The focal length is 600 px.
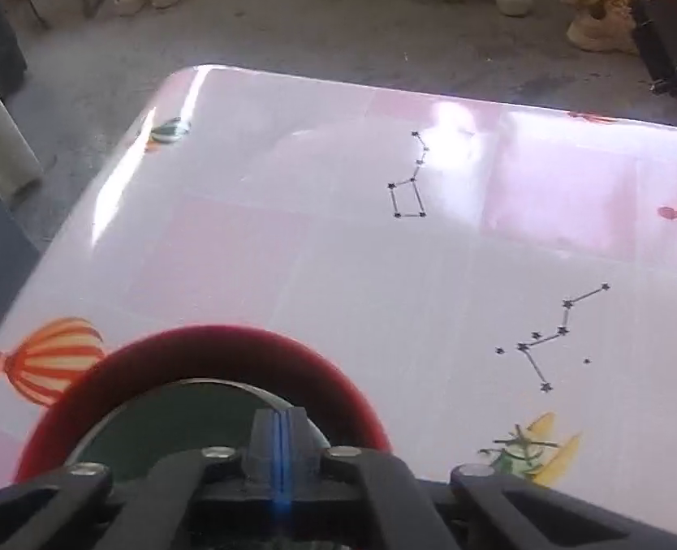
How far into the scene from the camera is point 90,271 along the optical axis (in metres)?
0.370

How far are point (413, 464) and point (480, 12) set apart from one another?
127.2 cm

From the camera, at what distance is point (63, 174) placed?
1223 millimetres

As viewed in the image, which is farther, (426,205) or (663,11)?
(663,11)

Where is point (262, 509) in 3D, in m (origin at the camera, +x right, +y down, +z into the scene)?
(-0.011, 0.036, 0.087)

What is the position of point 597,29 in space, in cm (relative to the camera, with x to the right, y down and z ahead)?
(53.6, -49.6, 108.8)

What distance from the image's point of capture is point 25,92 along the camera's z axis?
151.8 centimetres

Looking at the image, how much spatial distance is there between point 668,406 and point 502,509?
0.232m

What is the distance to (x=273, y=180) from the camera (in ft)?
1.277

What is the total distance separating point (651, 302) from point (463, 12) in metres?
1.195

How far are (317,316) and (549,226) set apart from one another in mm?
141

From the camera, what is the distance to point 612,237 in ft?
1.051

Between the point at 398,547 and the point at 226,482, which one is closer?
the point at 398,547

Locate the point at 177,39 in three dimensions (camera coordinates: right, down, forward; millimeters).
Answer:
(-409, -618, 1463)

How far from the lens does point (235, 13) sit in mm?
1486

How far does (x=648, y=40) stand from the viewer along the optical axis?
684mm

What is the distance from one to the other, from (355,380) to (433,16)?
1226 mm

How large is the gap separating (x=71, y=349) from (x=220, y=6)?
1.430 metres

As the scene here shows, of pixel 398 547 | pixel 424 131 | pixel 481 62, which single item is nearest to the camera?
pixel 398 547

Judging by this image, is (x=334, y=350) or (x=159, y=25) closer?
(x=334, y=350)

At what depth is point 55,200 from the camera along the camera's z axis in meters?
1.178

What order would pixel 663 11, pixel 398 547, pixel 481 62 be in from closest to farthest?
pixel 398 547 → pixel 663 11 → pixel 481 62

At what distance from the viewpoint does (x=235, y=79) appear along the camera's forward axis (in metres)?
0.485
